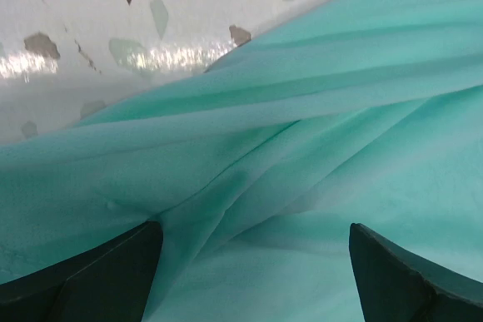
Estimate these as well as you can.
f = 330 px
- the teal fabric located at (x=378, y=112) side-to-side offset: right: 7.8cm
